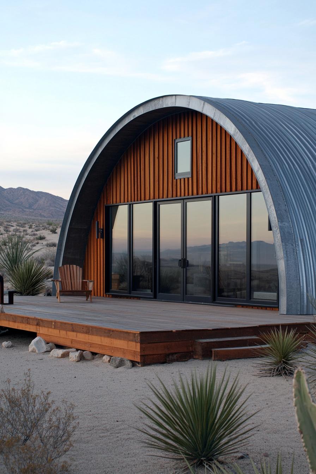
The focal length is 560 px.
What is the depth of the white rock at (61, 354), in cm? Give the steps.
Endpoints: (51, 351), (75, 350)
Physical size: about 32.3 cm
Size in the image = sqrt((75 - 51)^2 + (351 - 350)^2) = 24 px
Distance = focal length * physical size / size in the image = 560 * 32.3 / 24 = 753.7 cm
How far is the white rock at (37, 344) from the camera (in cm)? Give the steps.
Endpoints: (28, 346), (46, 346)
Physical size: about 26.1 cm
Size in the image = 46 - 28 = 18 px
Distance = focal length * physical size / size in the image = 560 * 26.1 / 18 = 812.0 cm
